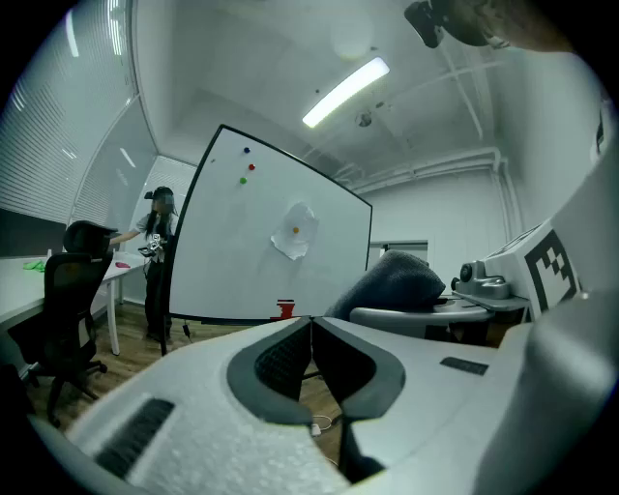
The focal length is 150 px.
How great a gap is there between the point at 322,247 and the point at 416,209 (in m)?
2.184

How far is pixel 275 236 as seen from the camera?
27.50 inches

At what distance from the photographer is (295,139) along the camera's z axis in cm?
272.4

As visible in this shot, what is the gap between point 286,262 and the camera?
0.732 meters

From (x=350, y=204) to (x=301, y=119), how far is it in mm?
2500

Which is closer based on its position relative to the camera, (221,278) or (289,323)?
(289,323)

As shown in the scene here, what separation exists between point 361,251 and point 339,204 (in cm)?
39.8

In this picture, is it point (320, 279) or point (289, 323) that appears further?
point (320, 279)

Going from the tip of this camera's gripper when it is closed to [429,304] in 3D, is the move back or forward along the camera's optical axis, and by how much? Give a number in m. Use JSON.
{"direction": "back", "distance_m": 0.022}

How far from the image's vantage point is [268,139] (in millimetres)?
2433

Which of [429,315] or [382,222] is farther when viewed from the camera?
[382,222]

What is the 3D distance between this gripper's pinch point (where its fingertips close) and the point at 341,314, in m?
0.038

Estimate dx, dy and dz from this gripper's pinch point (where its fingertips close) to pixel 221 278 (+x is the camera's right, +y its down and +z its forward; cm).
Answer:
(-37.7, 7.7, 44.8)

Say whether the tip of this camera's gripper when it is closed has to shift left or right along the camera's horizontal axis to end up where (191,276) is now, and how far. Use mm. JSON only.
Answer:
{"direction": "left", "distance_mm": 478}

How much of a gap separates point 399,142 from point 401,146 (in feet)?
0.339

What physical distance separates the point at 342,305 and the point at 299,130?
3.442 m

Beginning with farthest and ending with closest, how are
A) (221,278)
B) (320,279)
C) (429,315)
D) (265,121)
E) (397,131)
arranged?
1. (265,121)
2. (397,131)
3. (320,279)
4. (221,278)
5. (429,315)

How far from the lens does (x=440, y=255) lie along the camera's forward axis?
65.59 inches

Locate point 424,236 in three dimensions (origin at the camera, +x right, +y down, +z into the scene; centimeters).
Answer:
(176.7, -18.1, 191.1)

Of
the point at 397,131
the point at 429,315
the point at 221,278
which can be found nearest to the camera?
the point at 429,315

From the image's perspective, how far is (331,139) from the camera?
2617 mm

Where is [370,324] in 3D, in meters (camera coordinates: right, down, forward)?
(0.047, 0.059, 0.100)

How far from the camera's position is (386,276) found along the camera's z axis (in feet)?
0.367

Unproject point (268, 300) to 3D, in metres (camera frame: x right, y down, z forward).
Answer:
(-0.198, 0.253, 0.671)

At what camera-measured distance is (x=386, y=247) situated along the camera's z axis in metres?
2.556

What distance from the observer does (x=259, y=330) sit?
85mm

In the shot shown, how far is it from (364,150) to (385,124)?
0.835m
